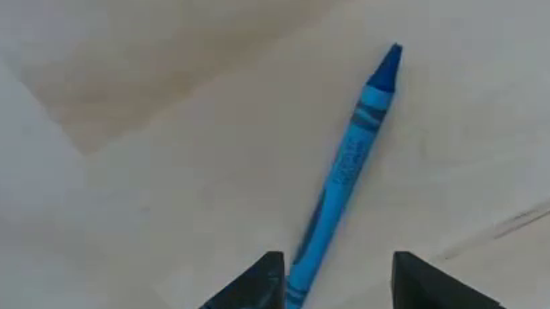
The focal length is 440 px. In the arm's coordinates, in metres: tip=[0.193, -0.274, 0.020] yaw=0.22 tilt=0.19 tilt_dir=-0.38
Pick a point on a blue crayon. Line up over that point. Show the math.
Blue crayon: at (344, 175)
Going straight down, the gripper lands at: (321, 219)
Error right in the image ≈ 0.006 m
Error up in the image ≈ 0.015 m
Image right, in the arm's axes = (cos(yaw), sin(yaw)) = (cos(0.22), sin(0.22)) = (0.976, 0.218)
Image up, in the arm's axes = (-sin(yaw), cos(yaw)) = (-0.218, 0.976)
Move = error right · image right + error up · image up = 0.006 · (0.976, 0.218) + 0.015 · (-0.218, 0.976) = (0.003, 0.016) m
Goal = tip + move = (0.193, -0.274) + (0.003, 0.016) = (0.196, -0.258) m
Distance to move = √(0.003² + 0.016²) = 0.016 m
Already lined up (within 0.02 m)? 0.016 < 0.02, so yes
